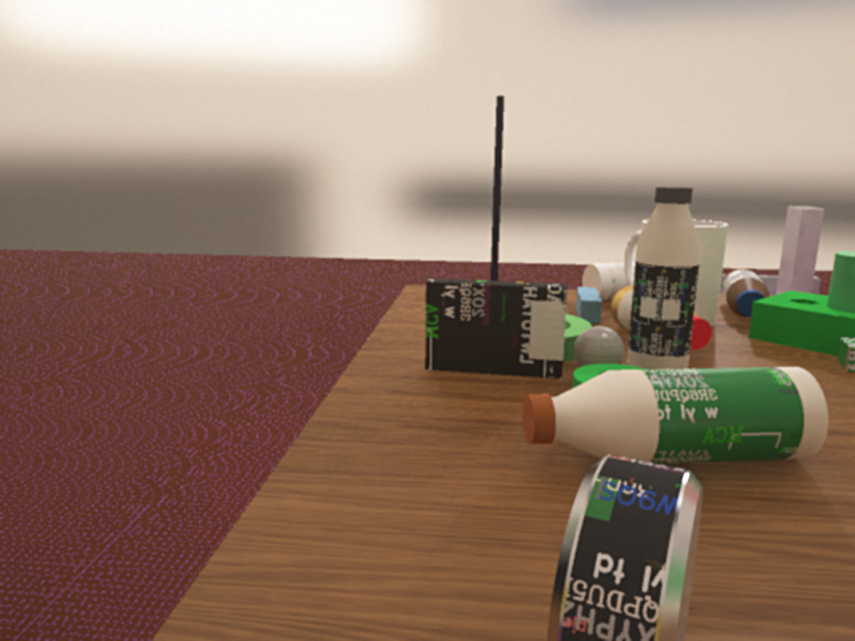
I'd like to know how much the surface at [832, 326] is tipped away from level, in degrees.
90
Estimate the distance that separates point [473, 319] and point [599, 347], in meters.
0.107
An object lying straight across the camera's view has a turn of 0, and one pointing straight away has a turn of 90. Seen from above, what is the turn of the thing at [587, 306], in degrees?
81
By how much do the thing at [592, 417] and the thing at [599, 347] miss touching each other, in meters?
0.115
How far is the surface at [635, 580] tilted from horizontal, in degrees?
55
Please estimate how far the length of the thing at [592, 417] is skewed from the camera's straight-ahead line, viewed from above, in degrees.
85
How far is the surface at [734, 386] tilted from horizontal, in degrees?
32
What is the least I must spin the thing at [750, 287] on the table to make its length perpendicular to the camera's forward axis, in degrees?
71
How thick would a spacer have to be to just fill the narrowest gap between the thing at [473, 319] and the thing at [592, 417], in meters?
0.126
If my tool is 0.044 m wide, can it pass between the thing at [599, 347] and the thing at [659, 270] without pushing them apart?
No.
